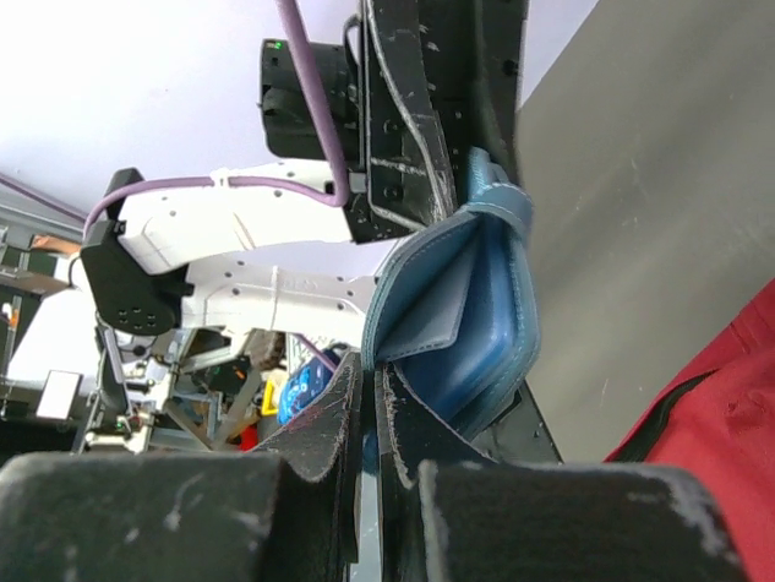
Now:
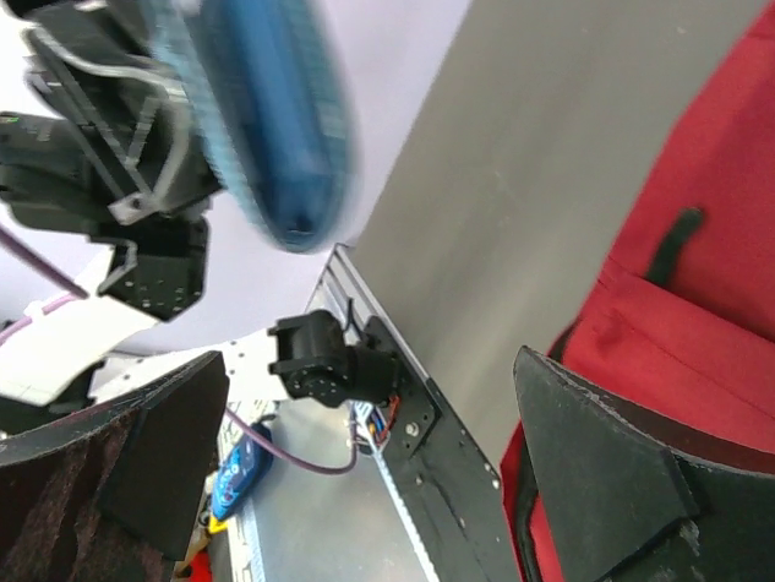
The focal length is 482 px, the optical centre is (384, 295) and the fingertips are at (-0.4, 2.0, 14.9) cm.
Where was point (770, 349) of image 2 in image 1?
out of view
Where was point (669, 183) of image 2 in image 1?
out of view
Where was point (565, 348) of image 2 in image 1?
[679, 400]
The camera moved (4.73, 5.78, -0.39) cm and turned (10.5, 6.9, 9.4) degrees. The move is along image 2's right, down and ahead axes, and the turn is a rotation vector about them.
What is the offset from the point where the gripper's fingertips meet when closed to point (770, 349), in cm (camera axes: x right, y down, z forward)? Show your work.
Same point in image 1: out of view, so can't triangulate
Depth by eye ≈ 18.5 cm
Right of the camera ≈ 15.1 cm
Down from the camera ≈ 2.1 cm
From the fingertips = (right, down, depth) − fingertips = (15.1, 2.1, 18.5) − (-0.4, 2.0, 14.9) = (15.5, 0.1, 3.6) cm
Between the fingers? no
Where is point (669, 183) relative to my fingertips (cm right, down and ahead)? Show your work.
Same point in image 1: out of view, so can't triangulate
Depth by eye ≈ 29.5 cm
Right of the camera ≈ 17.7 cm
Down from the camera ≈ -7.0 cm
From the fingertips = (right, down, depth) − fingertips = (17.7, -7.0, 29.5) − (-0.4, 2.0, 14.9) = (18.1, -9.0, 14.6) cm
Between the fingers? no
